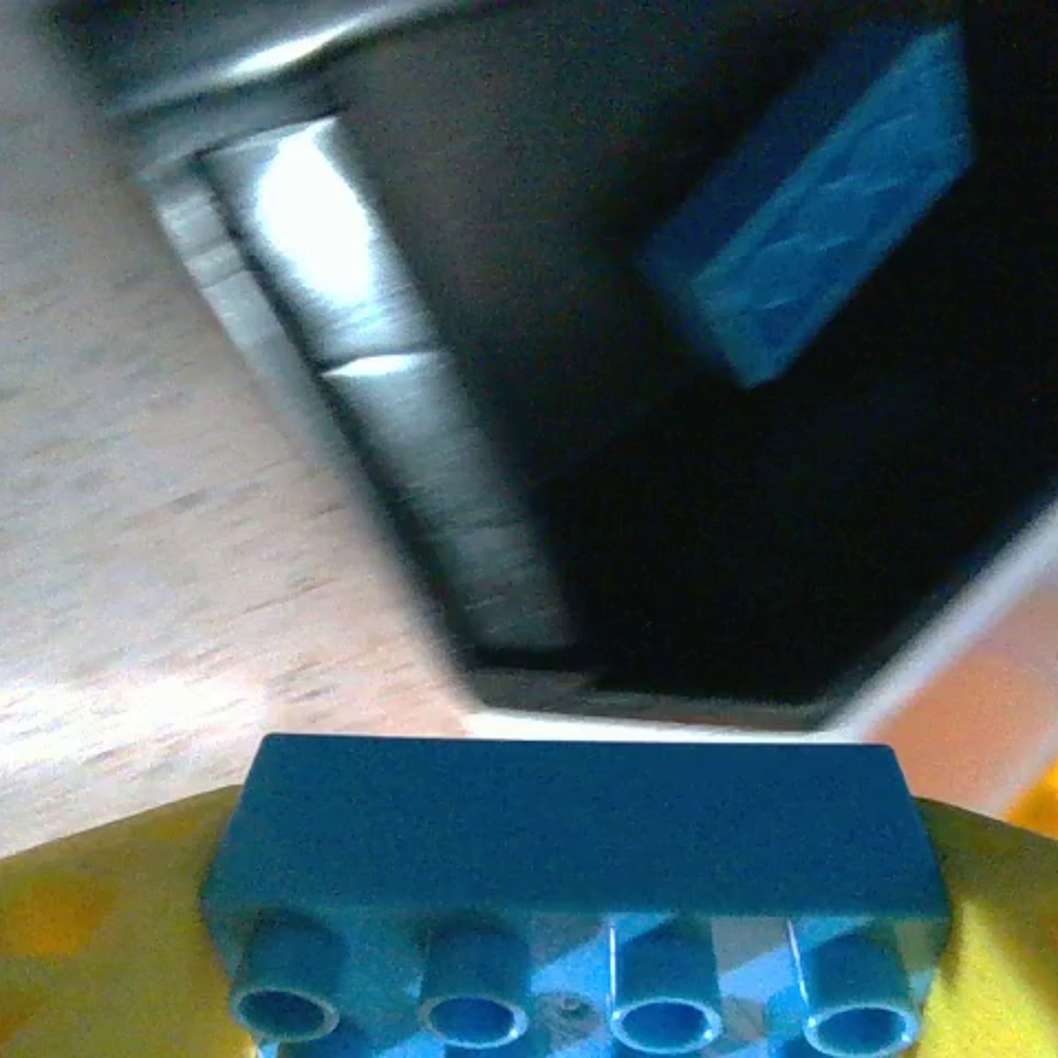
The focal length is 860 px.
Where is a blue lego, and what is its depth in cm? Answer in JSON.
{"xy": [854, 155], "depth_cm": 15.9}
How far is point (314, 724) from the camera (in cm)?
18.1
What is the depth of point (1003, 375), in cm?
17.1
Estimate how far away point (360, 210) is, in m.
0.09
